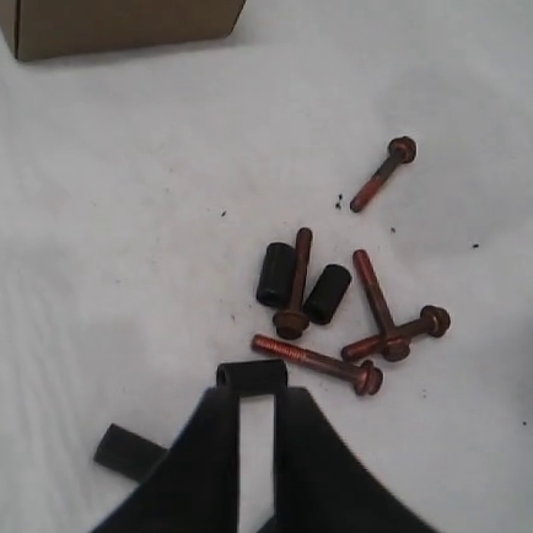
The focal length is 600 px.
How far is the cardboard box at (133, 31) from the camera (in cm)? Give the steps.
True size ≈ 14.7 cm
Edges: (1, 31), (231, 31)
Apparent size = 231 - 1 = 230 px
Depth = focal length × true size / apparent size = 600 × 14.7 / 230 = 38.3 cm
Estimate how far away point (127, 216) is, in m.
0.332
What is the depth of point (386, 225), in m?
0.395
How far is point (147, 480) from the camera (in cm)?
8.3
